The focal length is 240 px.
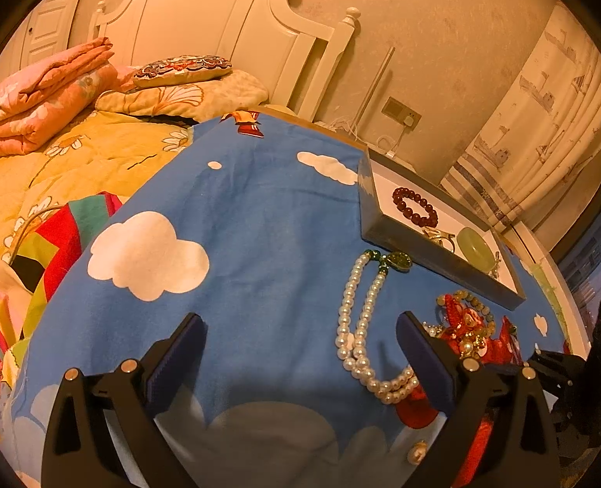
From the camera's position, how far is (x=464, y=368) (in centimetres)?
6.2

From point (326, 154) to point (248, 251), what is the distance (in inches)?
8.35

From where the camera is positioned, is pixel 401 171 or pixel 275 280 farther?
pixel 401 171

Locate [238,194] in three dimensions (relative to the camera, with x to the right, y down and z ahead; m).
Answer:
(-0.051, -0.041, 0.189)

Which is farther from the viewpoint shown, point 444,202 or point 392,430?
point 444,202

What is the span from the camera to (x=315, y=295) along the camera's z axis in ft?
0.503

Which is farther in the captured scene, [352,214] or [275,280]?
[352,214]

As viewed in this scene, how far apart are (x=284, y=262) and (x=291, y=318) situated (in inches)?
1.64

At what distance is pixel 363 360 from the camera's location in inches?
4.92

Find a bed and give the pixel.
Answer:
(68, 157)

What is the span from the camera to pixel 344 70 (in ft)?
2.695

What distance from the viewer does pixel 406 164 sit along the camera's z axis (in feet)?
3.329

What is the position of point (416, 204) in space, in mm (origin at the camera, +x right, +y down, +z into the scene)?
(169, -59, 318)

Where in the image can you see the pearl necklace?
(359, 328)

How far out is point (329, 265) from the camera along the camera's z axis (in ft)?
0.575

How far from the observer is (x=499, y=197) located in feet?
2.139

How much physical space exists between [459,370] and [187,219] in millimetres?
173

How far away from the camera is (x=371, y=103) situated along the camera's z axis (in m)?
0.907

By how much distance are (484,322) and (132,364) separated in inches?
12.10
